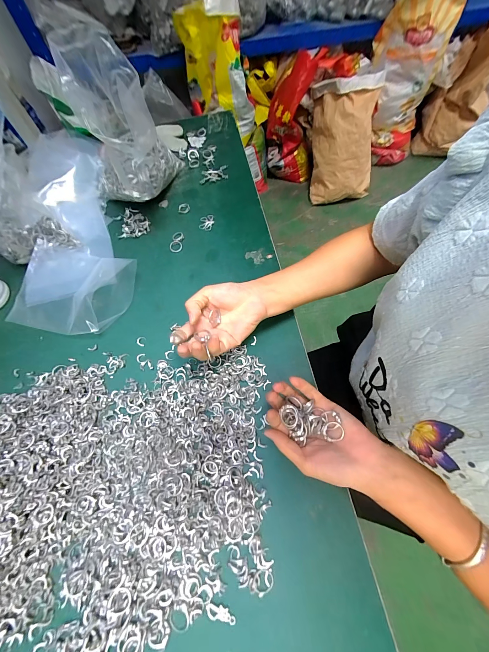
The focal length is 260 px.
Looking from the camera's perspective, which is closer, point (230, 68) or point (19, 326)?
point (19, 326)

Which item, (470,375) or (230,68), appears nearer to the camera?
(470,375)

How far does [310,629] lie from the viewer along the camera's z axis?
0.802 feet

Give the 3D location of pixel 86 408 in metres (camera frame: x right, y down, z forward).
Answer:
(-0.212, 0.112, 0.342)

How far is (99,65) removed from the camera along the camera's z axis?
1.151 feet

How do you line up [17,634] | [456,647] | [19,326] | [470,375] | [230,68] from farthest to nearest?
[230,68] → [456,647] → [19,326] → [17,634] → [470,375]

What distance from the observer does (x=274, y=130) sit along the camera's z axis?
1436 mm

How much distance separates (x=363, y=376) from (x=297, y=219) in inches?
55.71

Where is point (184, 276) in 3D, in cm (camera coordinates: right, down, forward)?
(-10.1, -8.3, 43.7)

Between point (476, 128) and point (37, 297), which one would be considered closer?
point (476, 128)

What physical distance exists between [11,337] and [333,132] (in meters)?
1.551

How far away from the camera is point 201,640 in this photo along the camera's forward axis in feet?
0.792

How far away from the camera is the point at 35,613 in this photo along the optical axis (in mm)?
256

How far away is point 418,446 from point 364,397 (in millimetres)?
102

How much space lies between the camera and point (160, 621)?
24.6 cm

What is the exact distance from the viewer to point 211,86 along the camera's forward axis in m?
1.302

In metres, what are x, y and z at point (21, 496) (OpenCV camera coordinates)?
(-0.254, 0.195, 0.287)

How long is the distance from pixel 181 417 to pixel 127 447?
75 millimetres

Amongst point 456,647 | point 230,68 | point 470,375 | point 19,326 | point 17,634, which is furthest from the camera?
point 230,68

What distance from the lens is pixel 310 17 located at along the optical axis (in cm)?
132.6

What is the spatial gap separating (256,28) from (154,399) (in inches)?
71.76

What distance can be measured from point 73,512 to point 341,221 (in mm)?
1572

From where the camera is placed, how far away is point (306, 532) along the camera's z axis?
277 mm
